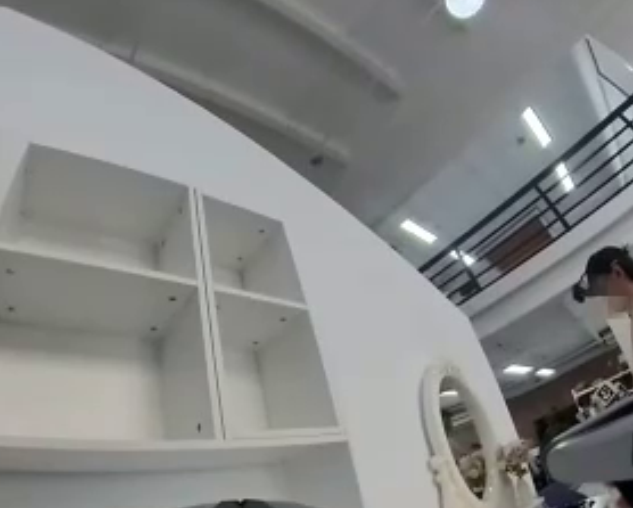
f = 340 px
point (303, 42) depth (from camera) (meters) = 4.80
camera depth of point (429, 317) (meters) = 1.99
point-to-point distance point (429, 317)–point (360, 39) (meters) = 4.51
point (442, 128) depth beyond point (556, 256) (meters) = 1.69
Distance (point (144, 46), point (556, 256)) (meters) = 5.89
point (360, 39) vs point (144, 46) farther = point (360, 39)
